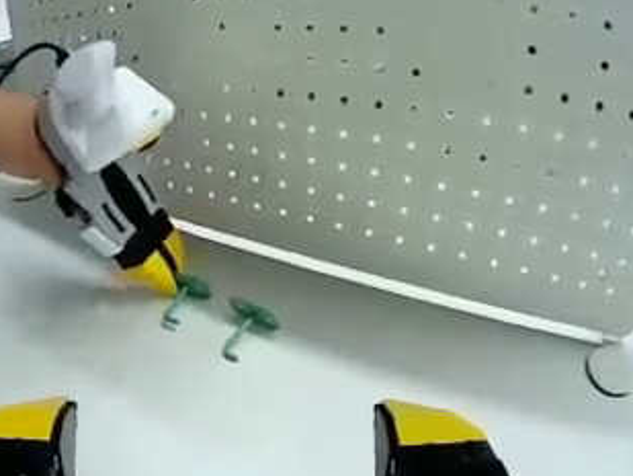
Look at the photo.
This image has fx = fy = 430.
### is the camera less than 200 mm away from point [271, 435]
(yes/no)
No.

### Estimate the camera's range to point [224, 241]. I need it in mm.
420 mm.

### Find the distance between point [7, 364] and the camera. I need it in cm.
26 cm.

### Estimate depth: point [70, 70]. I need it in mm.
212 mm.

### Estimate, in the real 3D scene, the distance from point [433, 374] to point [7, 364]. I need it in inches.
12 in.

